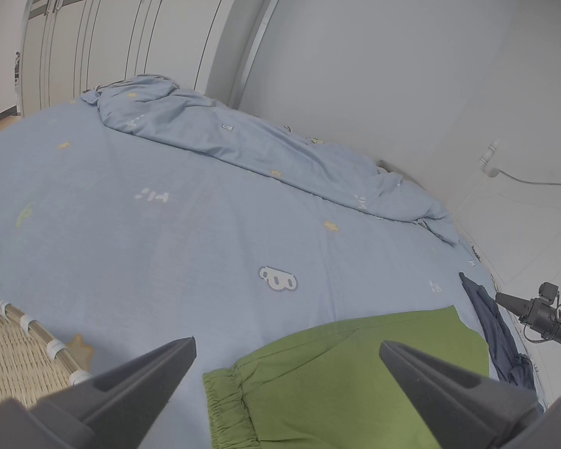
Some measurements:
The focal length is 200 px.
How far away does the surface at <184, 357> sit from the point where this was shot? Round it.
0.08 m

Report the depth value at the surface at <452, 171>. Round it.
1.13 m

Could you work out the distance between the surface at <371, 121> and the surface at <300, 65>? Round it.
0.62 m

I wonder if the surface at <298, 107> is further away from the camera than the surface at <319, 186>.
yes

Is the surface at <371, 121> farther from the camera than the surface at <300, 65>, or is it the other way around?
the surface at <371, 121>

